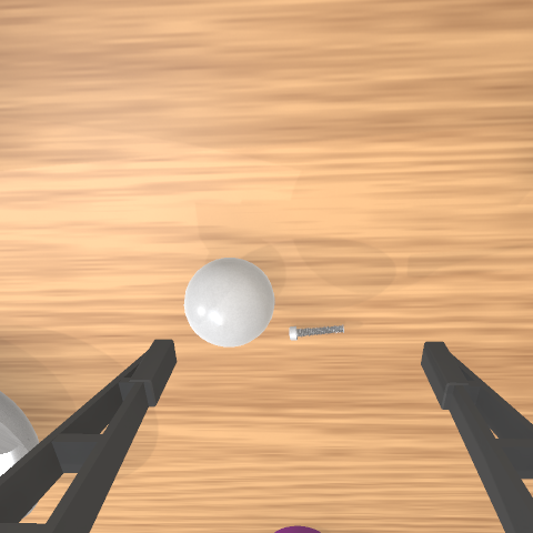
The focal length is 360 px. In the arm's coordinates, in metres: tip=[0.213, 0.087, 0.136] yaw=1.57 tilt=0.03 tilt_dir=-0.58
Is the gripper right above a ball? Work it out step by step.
Ball: pixel (229, 302)
Going straight down, the gripper lands at: (300, 280)
Error right in the image ~ -0.030 m
Error up in the image ~ 0.010 m, ignoring height (the point only appears below the landing spot because of the viewpoint)
Image right, in the arm's axes = (cos(yaw), sin(yaw)) = (cos(1.57), sin(1.57)) = (0.001, 1.000)
Image up, in the arm's axes = (-sin(yaw), cos(yaw)) = (-1.000, 0.001)
Move = error right * image right + error up * image up = -0.030 * (0.001, 1.000) + 0.010 * (-1.000, 0.001) = (-0.010, -0.030) m
New position = tip + move = (0.213, 0.087) + (-0.010, -0.030) = (0.203, 0.057) m
Distance to move = sqrt((-0.010)**2 + (-0.030)**2) = 0.032 m
Lined up (within 0.02 m)? 0.032 >= 0.02, so no
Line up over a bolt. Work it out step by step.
Bolt: pixel (313, 331)
Going straight down, the gripper lands at: (300, 280)
Error right in the image ~ 0.007 m
Error up in the image ~ -0.028 m
Image right, in the arm's axes = (cos(yaw), sin(yaw)) = (cos(1.57), sin(1.57)) = (0.001, 1.000)
Image up, in the arm's axes = (-sin(yaw), cos(yaw)) = (-1.000, 0.001)
Move = error right * image right + error up * image up = 0.007 * (0.001, 1.000) + (-0.028) * (-1.000, 0.001) = (0.028, 0.007) m
New position = tip + move = (0.213, 0.087) + (0.028, 0.007) = (0.241, 0.094) m
Distance to move = sqrt(0.028**2 + 0.007**2) = 0.029 m
Lined up to begin with (within 0.02 m)? 0.029 >= 0.02, so no
